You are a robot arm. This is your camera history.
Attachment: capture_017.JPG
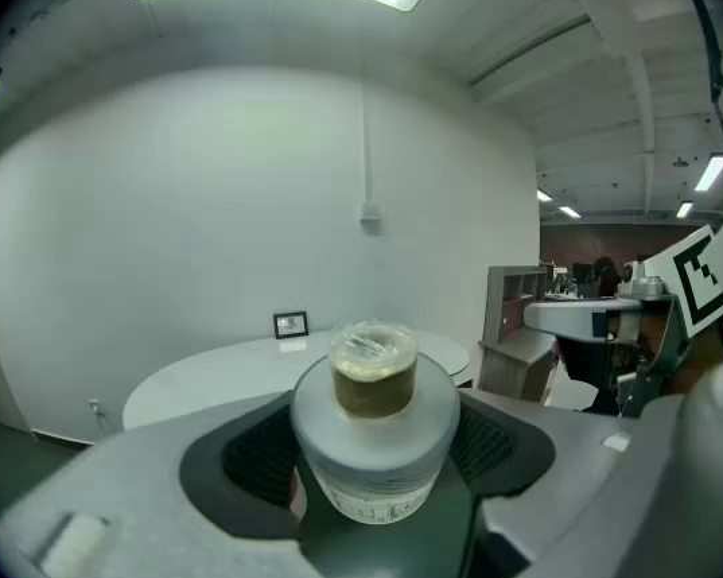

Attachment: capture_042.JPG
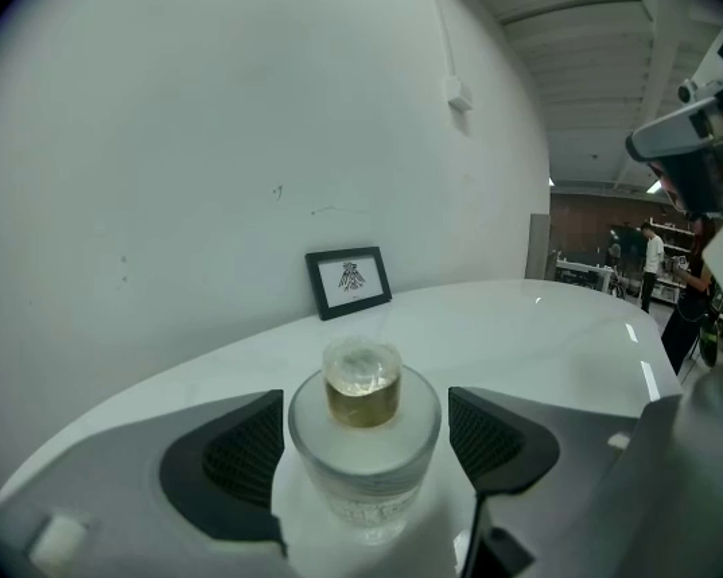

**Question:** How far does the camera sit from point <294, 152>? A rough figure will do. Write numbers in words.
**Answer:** one foot

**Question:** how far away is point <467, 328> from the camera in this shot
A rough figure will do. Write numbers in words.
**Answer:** one foot

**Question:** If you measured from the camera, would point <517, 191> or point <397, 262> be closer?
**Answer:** point <397, 262>

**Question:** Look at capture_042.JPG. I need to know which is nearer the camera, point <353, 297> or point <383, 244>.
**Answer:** point <353, 297>

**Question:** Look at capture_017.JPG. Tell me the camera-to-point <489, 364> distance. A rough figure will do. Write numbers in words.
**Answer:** five feet

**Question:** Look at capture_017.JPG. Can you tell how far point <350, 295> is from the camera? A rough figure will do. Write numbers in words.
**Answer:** three feet

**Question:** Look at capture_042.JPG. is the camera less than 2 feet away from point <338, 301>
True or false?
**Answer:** true

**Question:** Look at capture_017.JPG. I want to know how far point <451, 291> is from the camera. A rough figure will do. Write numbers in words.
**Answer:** four feet

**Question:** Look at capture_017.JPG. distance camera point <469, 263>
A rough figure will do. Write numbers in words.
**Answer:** four feet

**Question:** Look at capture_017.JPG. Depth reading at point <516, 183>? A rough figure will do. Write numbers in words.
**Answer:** five feet

